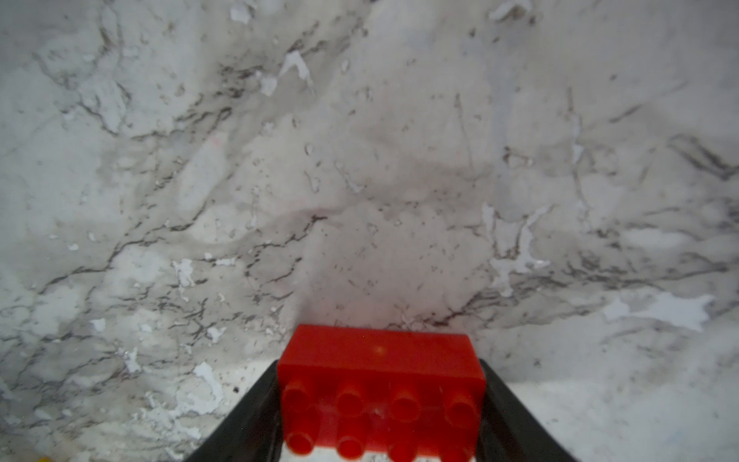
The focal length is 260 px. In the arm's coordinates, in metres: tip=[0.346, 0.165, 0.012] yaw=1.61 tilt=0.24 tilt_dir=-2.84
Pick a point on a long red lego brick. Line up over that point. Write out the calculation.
Long red lego brick: pixel (380, 383)
Where the gripper would land: (372, 377)
Error right in the picture ~ 0.003 m
Error up in the picture ~ 0.011 m (measured in the arm's xy plane; from this camera angle, the point appears below the landing spot)
Picture right, in the arm's axes = (cos(yaw), sin(yaw)) = (cos(1.61), sin(1.61)) = (-0.039, 0.999)
Picture up, in the arm's axes = (-sin(yaw), cos(yaw)) = (-0.999, -0.039)
Move = error right * picture right + error up * picture up = 0.003 * (-0.039, 0.999) + 0.011 * (-0.999, -0.039) = (-0.011, 0.003) m
Target = tip + move = (0.346, 0.165) + (-0.011, 0.003) = (0.335, 0.168) m
Length of the move = sqrt((-0.011)**2 + 0.003**2) = 0.011 m
Already lined up (within 0.02 m)? 0.011 < 0.02, so yes
